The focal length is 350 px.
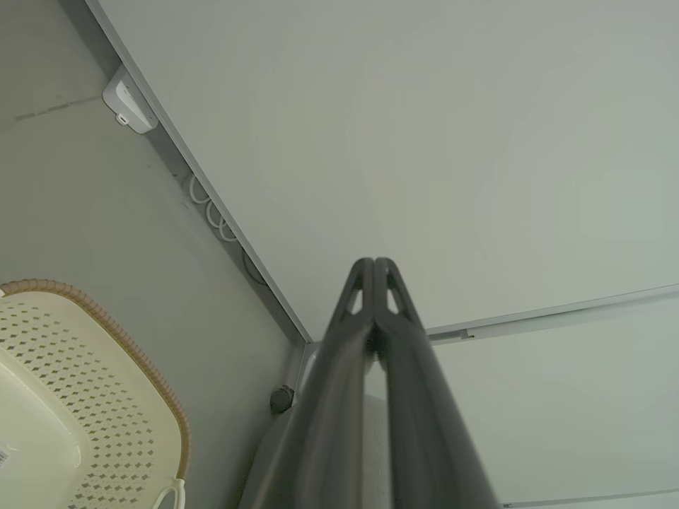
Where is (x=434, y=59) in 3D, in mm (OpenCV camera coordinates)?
(147, -305, 514)

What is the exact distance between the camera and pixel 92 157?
0.59 m

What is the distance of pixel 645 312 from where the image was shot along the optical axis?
71.7 centimetres

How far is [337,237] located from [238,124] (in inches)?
11.30

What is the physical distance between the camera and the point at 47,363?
42.6 cm

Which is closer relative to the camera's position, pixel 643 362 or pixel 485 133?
pixel 485 133

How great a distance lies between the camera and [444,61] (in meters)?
0.51

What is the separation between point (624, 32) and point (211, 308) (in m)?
0.88

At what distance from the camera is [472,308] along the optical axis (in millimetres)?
809

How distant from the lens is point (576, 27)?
452 mm

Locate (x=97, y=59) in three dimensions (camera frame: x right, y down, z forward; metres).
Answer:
(-0.424, -0.343, 0.632)

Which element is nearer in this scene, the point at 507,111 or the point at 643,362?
the point at 507,111

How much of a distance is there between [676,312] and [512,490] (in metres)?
1.02

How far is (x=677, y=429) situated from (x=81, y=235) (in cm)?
159.2

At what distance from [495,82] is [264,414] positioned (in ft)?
2.75

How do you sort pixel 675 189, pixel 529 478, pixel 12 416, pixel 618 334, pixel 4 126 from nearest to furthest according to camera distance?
pixel 12 416 < pixel 4 126 < pixel 675 189 < pixel 618 334 < pixel 529 478

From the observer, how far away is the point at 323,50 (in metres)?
0.54

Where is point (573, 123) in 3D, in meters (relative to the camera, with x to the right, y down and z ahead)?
(0.394, -0.222, 0.529)

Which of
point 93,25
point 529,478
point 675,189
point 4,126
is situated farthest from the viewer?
point 529,478

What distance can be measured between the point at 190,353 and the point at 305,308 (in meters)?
0.29

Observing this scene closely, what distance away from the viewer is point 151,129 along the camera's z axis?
0.68m

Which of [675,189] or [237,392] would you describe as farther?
[237,392]

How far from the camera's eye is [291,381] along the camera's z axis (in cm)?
96.7
